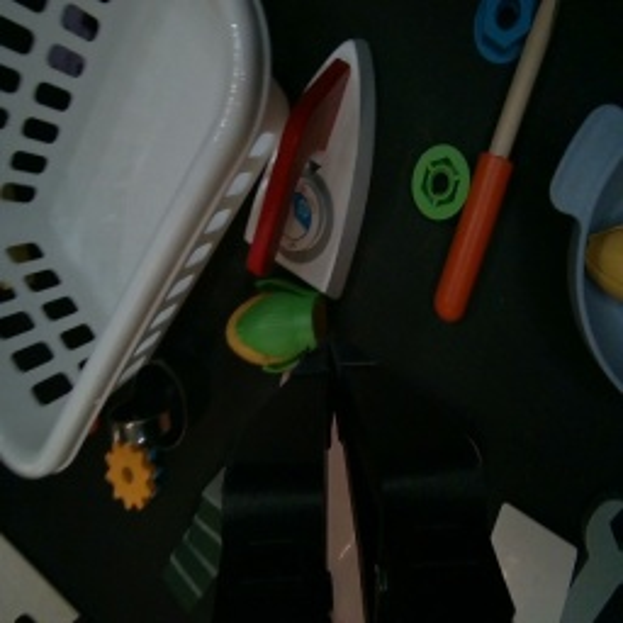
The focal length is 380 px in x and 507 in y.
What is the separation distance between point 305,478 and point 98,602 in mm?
488

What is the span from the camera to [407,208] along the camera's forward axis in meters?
0.261

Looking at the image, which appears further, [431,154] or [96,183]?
[96,183]

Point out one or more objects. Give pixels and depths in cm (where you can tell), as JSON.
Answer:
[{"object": "green toy", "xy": [273, 324], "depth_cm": 26.6}, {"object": "blue bowl", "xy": [597, 183], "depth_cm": 17.8}, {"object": "iron", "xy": [312, 176], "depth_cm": 25.2}, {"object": "orange-handled stick", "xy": [483, 208], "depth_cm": 22.8}, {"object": "green ring", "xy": [441, 178]}]

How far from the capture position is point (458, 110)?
0.243 m

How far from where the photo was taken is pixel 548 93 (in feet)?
0.741

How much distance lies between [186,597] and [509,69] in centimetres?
39.1

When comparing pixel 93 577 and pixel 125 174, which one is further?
pixel 93 577

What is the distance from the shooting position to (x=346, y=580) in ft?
0.997

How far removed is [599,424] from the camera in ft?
0.779

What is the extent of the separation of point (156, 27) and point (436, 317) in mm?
284

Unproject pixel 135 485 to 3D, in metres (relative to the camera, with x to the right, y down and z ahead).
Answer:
(-0.170, 0.125, 0.360)

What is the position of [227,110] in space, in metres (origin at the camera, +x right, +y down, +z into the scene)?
(-0.042, -0.073, 0.187)

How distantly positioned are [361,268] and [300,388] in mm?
184

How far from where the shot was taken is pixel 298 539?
7.1cm

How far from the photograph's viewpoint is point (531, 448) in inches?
9.93

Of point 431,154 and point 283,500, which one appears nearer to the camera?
point 283,500

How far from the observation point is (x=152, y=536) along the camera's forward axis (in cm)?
38.8
